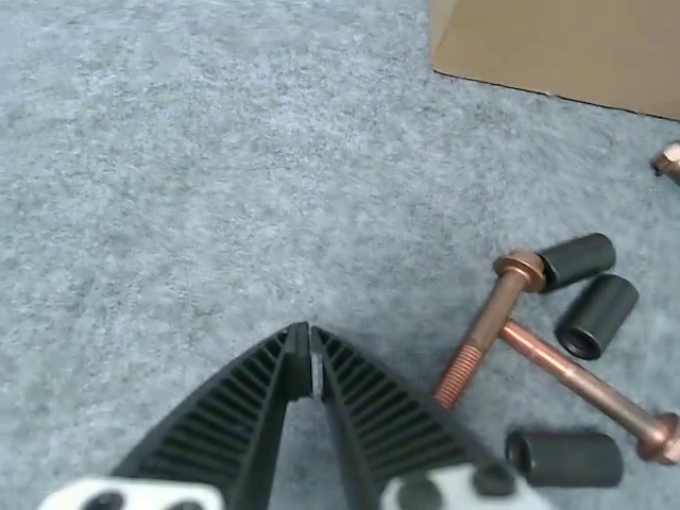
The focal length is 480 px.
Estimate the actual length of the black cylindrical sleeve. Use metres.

0.037

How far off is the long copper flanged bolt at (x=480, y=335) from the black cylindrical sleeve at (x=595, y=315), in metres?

0.047

